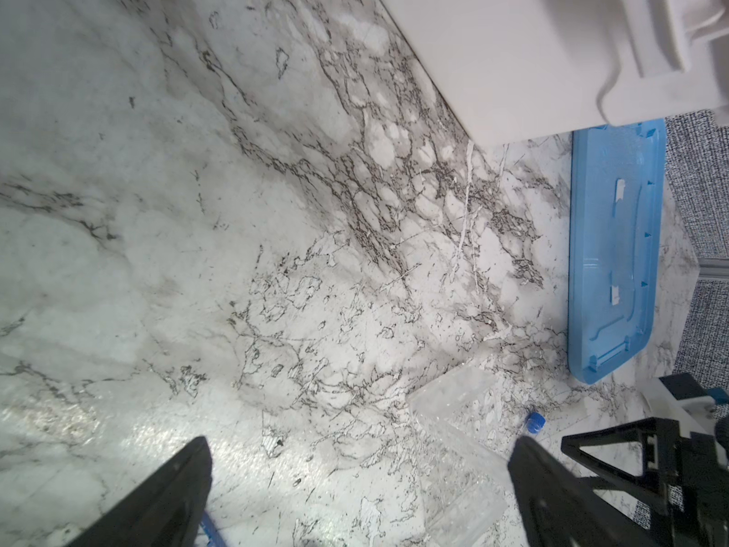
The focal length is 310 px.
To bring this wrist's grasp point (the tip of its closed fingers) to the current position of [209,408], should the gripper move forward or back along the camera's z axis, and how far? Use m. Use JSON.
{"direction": "forward", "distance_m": 0.086}

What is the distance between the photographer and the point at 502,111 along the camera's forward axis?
230 mm

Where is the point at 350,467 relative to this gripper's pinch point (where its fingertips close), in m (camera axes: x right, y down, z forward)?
(-0.009, 0.088, 0.142)

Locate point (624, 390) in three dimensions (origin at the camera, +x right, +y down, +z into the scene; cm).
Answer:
(44.1, 18.5, 52.2)

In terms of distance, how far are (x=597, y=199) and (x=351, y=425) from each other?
403 mm

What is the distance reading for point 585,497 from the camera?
6.9cm

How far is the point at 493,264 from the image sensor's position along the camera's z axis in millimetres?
309

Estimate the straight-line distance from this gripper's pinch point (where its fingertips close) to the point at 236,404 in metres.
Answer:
0.123

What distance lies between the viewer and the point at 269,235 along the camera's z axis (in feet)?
0.624

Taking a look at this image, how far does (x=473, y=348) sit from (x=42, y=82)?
13.19 inches

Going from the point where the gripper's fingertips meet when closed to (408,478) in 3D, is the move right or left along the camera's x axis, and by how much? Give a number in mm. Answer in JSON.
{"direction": "right", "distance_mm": 42}

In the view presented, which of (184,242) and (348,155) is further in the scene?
(348,155)

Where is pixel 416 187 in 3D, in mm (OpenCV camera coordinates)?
(42, -65, 250)

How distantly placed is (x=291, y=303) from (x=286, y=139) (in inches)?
3.84

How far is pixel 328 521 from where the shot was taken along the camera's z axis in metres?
0.228

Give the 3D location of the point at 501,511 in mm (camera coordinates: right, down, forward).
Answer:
(158, 258, 350)

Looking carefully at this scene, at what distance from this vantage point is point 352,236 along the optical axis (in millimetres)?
222

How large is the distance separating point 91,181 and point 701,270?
109.3 centimetres

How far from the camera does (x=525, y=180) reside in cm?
32.5

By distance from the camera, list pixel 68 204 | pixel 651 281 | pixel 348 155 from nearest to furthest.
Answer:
pixel 68 204
pixel 348 155
pixel 651 281

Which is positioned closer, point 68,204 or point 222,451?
point 68,204

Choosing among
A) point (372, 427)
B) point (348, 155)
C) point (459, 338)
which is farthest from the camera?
point (459, 338)

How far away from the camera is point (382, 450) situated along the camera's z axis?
251mm

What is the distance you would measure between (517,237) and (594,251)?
165 millimetres

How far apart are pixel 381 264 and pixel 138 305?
0.510ft

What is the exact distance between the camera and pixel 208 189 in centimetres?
17.1

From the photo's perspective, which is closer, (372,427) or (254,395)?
(254,395)
